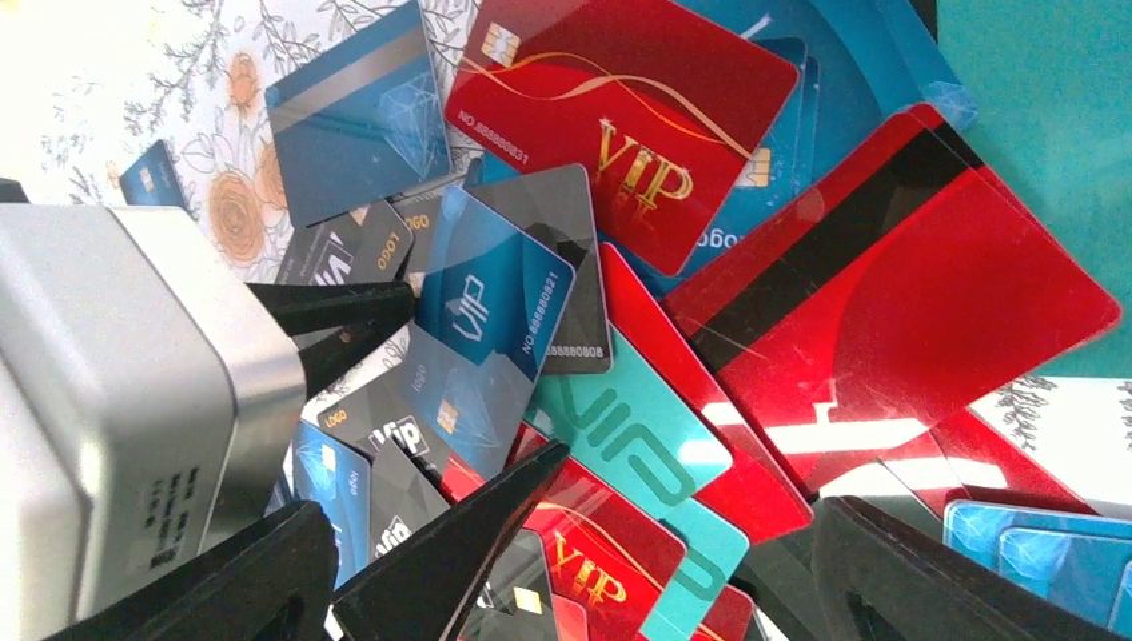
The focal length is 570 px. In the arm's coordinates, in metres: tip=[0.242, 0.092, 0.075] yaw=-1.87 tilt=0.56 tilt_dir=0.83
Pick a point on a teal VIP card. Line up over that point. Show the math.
Teal VIP card: pixel (614, 413)
Going straight down, the gripper lands at: (700, 415)
Gap right in the picture ~ -0.024 m
Gap up in the picture ~ -0.004 m
Picture right, in the arm's axes = (cos(yaw), sin(yaw)) = (cos(-1.87), sin(-1.87)) = (-0.295, -0.956)
Picture up, in the arm's axes = (-sin(yaw), cos(yaw)) = (0.956, -0.295)
Move = gap right * picture right + gap up * picture up = -0.024 * (-0.295, -0.956) + (-0.004) * (0.956, -0.295) = (0.003, 0.024) m
Target = tip + move = (0.242, 0.092) + (0.003, 0.024) = (0.245, 0.116) m
Length of the move = sqrt(0.003**2 + 0.024**2) = 0.024 m
Lined up to begin with (within 0.02 m)? 0.024 >= 0.02, so no
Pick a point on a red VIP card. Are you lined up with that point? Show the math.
Red VIP card: pixel (596, 86)
Going straight down, the gripper lands at: (700, 415)
Gap right in the picture ~ -0.028 m
Gap up in the picture ~ 0.081 m
Picture right, in the arm's axes = (cos(yaw), sin(yaw)) = (cos(-1.87), sin(-1.87)) = (-0.295, -0.956)
Picture up, in the arm's axes = (-sin(yaw), cos(yaw)) = (0.956, -0.295)
Move = gap right * picture right + gap up * picture up = -0.028 * (-0.295, -0.956) + 0.081 * (0.956, -0.295) = (0.086, 0.003) m
Target = tip + move = (0.242, 0.092) + (0.086, 0.003) = (0.328, 0.095) m
Length of the move = sqrt(0.086**2 + 0.003**2) = 0.086 m
Lined up (within 0.02 m)? 0.086 >= 0.02, so no
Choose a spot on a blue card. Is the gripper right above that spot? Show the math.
Blue card: pixel (355, 116)
Going straight down, the gripper lands at: (700, 415)
Gap right in the picture ~ -0.123 m
Gap up in the picture ~ 0.083 m
Picture right, in the arm's axes = (cos(yaw), sin(yaw)) = (cos(-1.87), sin(-1.87)) = (-0.295, -0.956)
Picture up, in the arm's axes = (-sin(yaw), cos(yaw)) = (0.956, -0.295)
Move = gap right * picture right + gap up * picture up = -0.123 * (-0.295, -0.956) + 0.083 * (0.956, -0.295) = (0.116, 0.093) m
Target = tip + move = (0.242, 0.092) + (0.116, 0.093) = (0.358, 0.185) m
Length of the move = sqrt(0.116**2 + 0.093**2) = 0.149 m
Lined up (within 0.02 m)? 0.149 >= 0.02, so no
